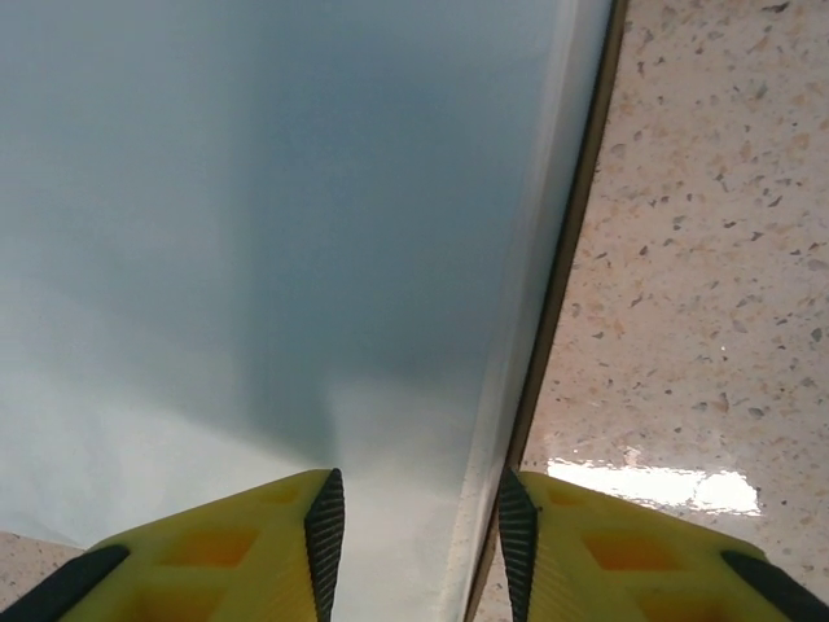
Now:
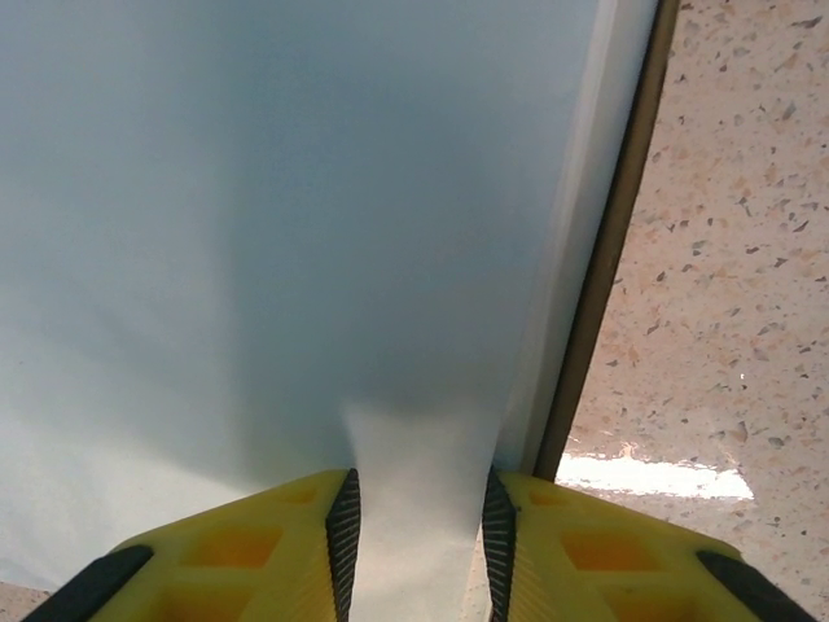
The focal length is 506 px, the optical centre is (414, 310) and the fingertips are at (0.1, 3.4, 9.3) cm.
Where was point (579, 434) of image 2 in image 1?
[567, 406]
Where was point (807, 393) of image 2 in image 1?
[785, 364]
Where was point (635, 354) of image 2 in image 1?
[620, 326]
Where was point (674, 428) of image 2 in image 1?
[658, 399]
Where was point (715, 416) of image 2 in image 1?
[697, 387]
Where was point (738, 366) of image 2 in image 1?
[719, 337]
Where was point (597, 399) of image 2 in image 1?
[584, 371]
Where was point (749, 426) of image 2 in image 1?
[730, 397]
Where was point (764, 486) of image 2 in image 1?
[745, 456]
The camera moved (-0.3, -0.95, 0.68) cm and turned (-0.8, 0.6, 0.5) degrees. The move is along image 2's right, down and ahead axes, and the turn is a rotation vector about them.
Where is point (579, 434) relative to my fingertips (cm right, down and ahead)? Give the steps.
Same point in image 1: (567, 406)
Lens distortion: small
With the camera's turn undone = (567, 406) rotated by (0.8, -0.6, -0.5) degrees = (562, 397)
Shift in y = 397 - 434 = -37 px
Pixels from centre = 397 - 310 = 87 px
Depth = (focal length × move down - pixels from centre × move ahead) / shift = (506 × (-0.95) - 87 × 0.68) / (-37) = (-480.7 - 59.16) / (-37) = -539.86 / (-37) = 14.6 cm
Right of the camera = (x - centre x) × depth / focal length = (579 - 414) × 14.6 / 506 = 4.8 cm
Down from the camera = (y - centre y) × depth / focal length = (434 - 310) × 14.6 / 506 = 3.6 cm
Offset = (right, down, depth) - fingertips = (4.8, 3.6, 14.6) - (0.1, 3.4, 9.3) = (4.7, 0.2, 5.3) cm
Between the fingers? no
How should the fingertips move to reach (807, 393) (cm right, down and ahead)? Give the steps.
Same point in image 1: (785, 364)
Lens distortion: small
With the camera's turn undone = (785, 364) rotated by (0.8, -0.6, -0.5) degrees = (777, 353)
Shift in y = 353 - 393 = -40 px
Pixels from centre = 353 - 310 = 43 px
Depth = (focal length × move down - pixels from centre × move ahead) / shift = (506 × (-0.95) - 43 × 0.68) / (-40) = (-480.7 - 29.24) / (-40) = -509.94 / (-40) = 12.7 cm
Right of the camera ≈ 10.0 cm
Down from the camera ≈ 2.1 cm
Offset = (right, down, depth) - fingertips = (10.0, 2.1, 12.7) - (0.1, 3.4, 9.3) = (9.9, -1.3, 3.4) cm
Between the fingers? no
